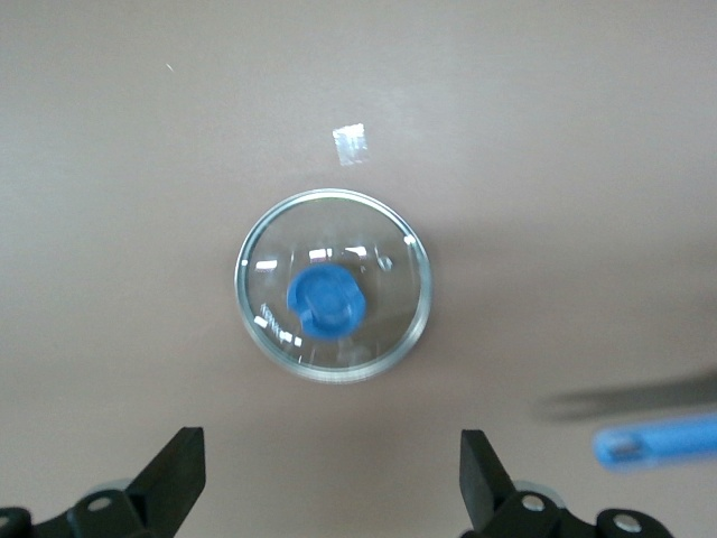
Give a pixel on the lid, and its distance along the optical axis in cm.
333,285, 33.1 cm
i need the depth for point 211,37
Estimated at 34.1 cm.
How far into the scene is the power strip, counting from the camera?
I don't see any power strip in this image.
